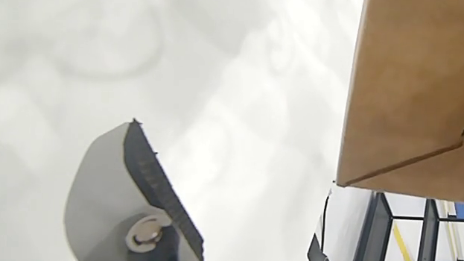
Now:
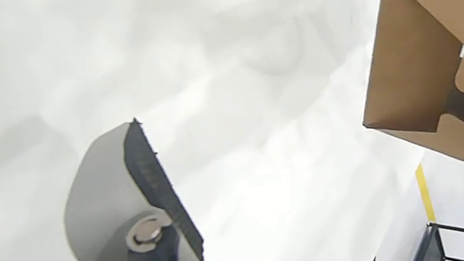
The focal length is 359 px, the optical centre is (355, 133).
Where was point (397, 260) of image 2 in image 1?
[346, 229]
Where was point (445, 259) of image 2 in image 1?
[392, 219]
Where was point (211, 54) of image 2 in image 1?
[44, 54]
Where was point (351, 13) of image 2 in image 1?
out of view
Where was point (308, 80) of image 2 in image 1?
[196, 68]
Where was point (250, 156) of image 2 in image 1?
hidden
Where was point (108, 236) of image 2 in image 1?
on the gripper
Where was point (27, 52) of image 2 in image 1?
out of view
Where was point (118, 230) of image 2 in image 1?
on the gripper
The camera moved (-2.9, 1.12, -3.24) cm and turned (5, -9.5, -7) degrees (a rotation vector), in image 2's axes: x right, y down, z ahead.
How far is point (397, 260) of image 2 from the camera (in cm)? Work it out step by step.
Match in image 1: (346, 229)
Lens distortion: small
With the camera's turn undone = (346, 229) rotated by (-5, 9.5, 7) degrees = (392, 266)
Parallax in y = 266 - 260 = 6 px, too small to triangulate
Estimated depth: about 194.7 cm
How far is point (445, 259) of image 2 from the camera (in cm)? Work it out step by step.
Match in image 1: (392, 219)
Lens distortion: small
With the camera's turn undone = (392, 219) rotated by (-5, 9.5, 7) degrees = (442, 264)
Parallax in y = 264 - 259 = 5 px, too small to triangulate
Estimated depth: about 240.9 cm
